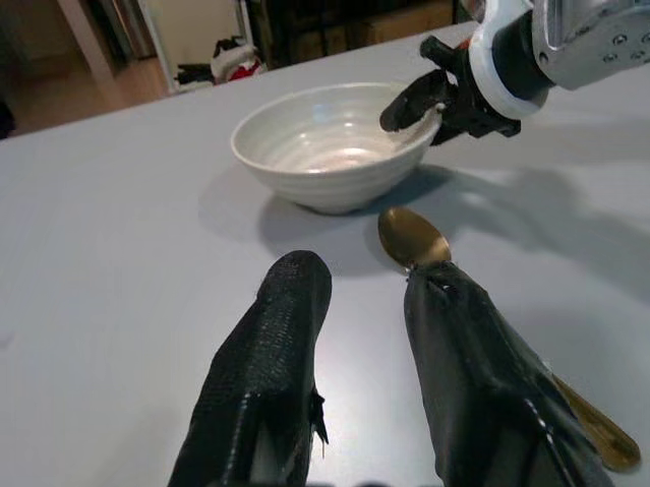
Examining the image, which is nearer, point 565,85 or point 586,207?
point 565,85

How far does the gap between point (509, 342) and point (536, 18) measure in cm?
22.8

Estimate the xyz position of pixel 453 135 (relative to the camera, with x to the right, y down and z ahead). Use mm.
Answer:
(99, -83, 315)

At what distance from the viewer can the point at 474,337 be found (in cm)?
6.5

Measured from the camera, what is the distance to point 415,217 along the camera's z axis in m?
0.291

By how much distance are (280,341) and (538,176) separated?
337mm

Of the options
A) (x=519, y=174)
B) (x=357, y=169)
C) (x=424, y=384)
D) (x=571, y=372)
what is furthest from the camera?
(x=519, y=174)

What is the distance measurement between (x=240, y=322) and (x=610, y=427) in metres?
0.178

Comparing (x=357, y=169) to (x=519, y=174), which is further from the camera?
(x=519, y=174)

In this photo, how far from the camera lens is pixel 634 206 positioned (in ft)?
0.961

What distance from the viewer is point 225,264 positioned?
0.312 meters

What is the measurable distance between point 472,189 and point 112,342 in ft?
0.951

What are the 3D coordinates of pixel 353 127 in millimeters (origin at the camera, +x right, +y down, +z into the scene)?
(27, -106, 379)

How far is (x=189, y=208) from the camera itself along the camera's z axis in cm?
37.7

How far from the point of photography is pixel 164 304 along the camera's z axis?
28.9 cm

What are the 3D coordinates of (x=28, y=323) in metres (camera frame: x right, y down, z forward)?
(-0.212, 0.058, 0.296)

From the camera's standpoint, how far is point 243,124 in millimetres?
340

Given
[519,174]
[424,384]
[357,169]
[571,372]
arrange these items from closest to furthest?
[424,384], [571,372], [357,169], [519,174]

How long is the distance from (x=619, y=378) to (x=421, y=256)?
12.2 centimetres

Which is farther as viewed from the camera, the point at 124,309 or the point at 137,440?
the point at 124,309

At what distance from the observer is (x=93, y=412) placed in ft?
0.762

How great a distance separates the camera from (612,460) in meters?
0.165

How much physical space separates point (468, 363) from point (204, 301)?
246 millimetres
